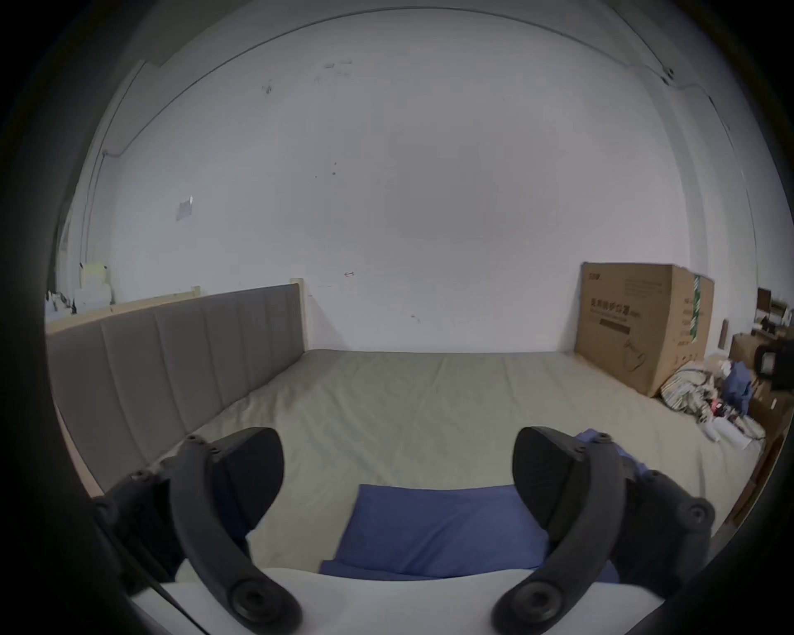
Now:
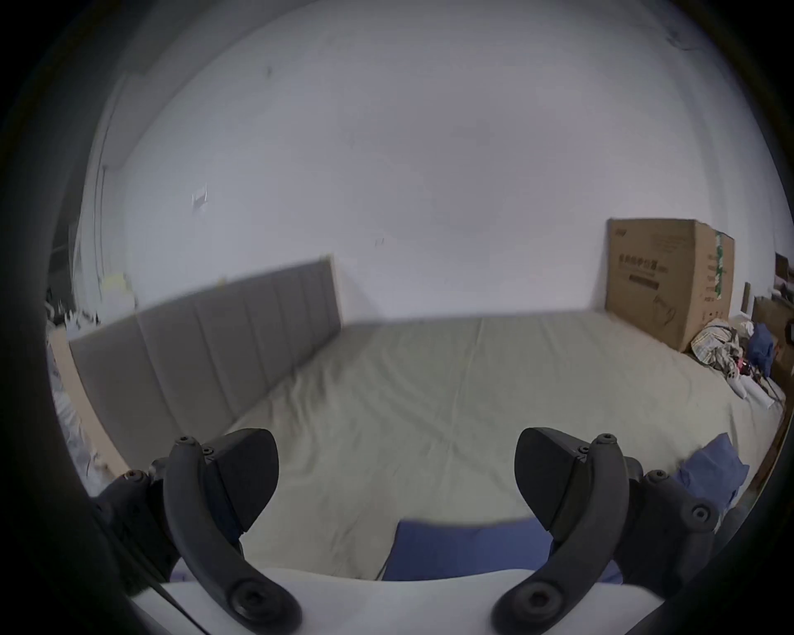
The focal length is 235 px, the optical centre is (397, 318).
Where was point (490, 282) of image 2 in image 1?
[456, 319]
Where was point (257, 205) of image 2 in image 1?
[236, 219]
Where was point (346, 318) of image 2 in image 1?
[310, 344]
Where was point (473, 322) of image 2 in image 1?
[435, 359]
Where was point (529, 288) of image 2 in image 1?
[496, 327]
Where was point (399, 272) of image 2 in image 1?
[366, 303]
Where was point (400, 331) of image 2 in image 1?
[361, 362]
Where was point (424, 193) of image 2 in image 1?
[399, 226]
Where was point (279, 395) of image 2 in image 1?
[231, 416]
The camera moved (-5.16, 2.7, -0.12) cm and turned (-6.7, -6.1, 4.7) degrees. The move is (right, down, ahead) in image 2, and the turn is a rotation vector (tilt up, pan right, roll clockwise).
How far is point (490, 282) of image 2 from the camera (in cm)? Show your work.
In image 1: (456, 319)
Lens distortion: small
Corrected for the turn = (456, 319) rotated by (6.7, 6.1, -4.7) degrees = (483, 285)
Disparity in x = 483 - 490 = -7 px, too small to triangulate
Depth by eye ~ 107.8 cm
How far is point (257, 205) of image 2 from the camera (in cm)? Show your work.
In image 1: (236, 219)
Lens distortion: too large to triangulate
Depth by eye ~ 115.6 cm
